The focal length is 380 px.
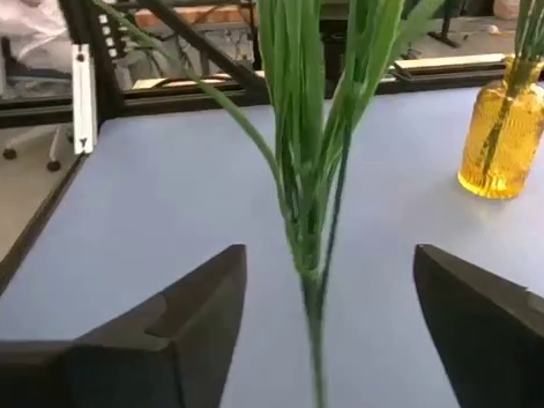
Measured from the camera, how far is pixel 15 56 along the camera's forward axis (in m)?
2.083

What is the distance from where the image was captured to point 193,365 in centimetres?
7.0

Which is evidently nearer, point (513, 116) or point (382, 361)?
point (382, 361)

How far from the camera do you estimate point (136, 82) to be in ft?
2.446

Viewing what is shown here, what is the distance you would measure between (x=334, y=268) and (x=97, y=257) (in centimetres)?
20.4

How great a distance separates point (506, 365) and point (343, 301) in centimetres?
21.5

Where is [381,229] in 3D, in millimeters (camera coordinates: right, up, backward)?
(100, -23, -335)

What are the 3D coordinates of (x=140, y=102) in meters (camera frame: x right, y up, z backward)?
(-0.202, 0.157, -0.601)

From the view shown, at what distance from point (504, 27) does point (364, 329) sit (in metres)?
5.522

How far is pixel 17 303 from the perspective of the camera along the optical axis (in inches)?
11.92

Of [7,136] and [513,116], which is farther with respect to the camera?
[7,136]

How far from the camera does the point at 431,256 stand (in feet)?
0.300

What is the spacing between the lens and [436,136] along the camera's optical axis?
47.5cm

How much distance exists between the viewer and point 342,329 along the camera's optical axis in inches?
9.97

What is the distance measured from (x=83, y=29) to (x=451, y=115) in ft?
1.715

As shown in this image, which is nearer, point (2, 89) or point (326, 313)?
point (326, 313)

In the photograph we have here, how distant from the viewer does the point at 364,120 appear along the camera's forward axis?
1.748 ft

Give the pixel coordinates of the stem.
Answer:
(308, 215)
